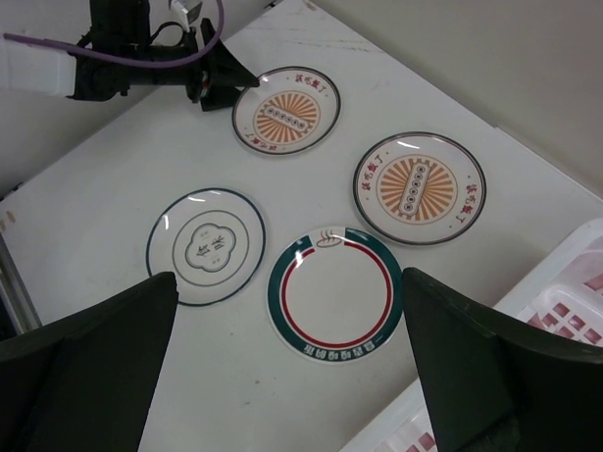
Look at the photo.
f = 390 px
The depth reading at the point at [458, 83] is 58.9 centimetres.
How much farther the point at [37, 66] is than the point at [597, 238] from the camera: 9.3 centimetres.
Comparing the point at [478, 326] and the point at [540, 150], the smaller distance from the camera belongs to the point at [478, 326].
